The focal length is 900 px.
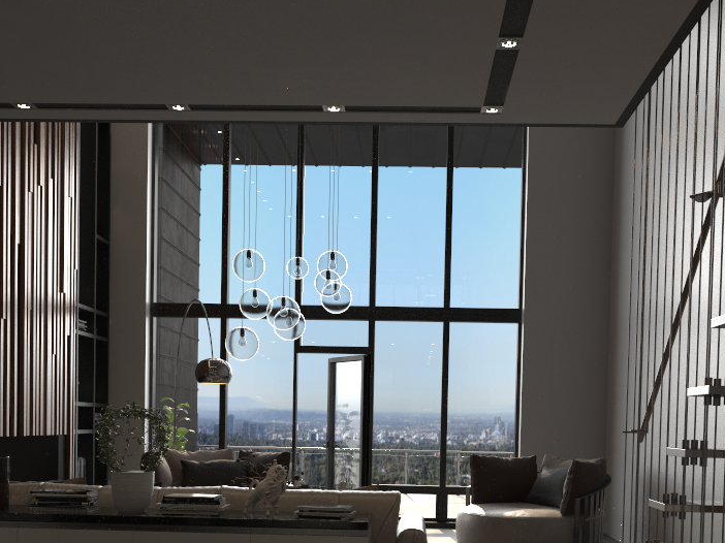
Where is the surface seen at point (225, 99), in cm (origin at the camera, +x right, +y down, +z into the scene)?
(-62, -77, 440)

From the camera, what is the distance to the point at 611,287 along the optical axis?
10.2m

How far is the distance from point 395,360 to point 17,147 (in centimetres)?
462

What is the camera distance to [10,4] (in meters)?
3.52

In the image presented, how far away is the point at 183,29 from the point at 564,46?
4.78ft

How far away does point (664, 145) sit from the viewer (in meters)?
8.36

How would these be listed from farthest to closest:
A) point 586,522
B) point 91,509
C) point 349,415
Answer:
point 349,415 → point 586,522 → point 91,509

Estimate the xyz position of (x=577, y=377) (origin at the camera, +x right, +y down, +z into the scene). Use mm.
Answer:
(2417, 1171, 10078)

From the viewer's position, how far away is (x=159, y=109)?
15.0 ft

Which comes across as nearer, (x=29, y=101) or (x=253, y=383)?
(x=29, y=101)

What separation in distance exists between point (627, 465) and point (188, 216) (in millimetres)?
5704

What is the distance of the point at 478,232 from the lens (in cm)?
1068

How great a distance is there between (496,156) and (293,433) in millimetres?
3931

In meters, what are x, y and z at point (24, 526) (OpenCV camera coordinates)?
(-1.67, 1.24, 4.33)

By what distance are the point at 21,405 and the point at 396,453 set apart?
4.33 m

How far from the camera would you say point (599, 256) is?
10.3 m

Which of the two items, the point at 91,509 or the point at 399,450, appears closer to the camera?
the point at 91,509

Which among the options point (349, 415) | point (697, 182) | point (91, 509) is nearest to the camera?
point (91, 509)

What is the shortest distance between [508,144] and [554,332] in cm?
225

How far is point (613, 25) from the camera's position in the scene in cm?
353

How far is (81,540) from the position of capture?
4287 mm

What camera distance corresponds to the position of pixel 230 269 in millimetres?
10767

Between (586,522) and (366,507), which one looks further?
(586,522)
